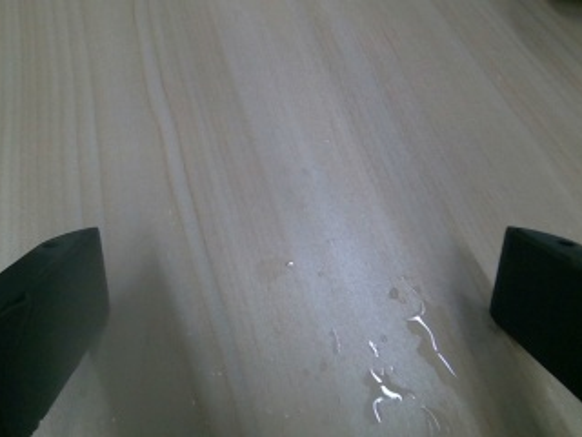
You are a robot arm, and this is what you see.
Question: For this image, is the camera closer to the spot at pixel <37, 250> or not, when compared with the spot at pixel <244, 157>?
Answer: Yep

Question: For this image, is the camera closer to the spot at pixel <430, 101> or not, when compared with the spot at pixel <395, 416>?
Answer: Nope

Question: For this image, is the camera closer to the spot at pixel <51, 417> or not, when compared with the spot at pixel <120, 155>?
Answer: Yep

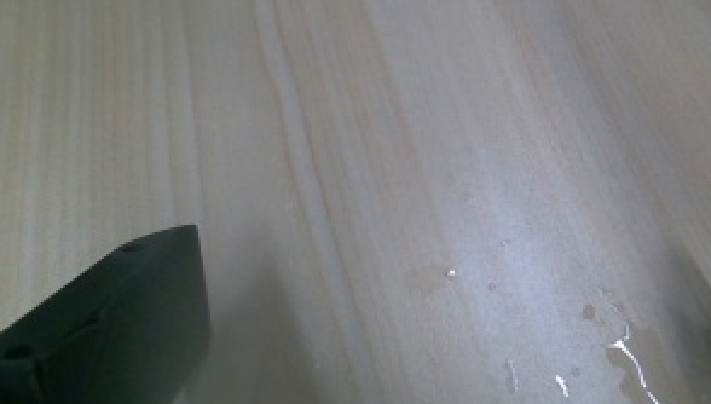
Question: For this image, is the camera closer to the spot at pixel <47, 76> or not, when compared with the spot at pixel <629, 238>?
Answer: Nope

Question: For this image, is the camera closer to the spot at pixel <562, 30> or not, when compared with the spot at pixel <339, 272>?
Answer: Nope

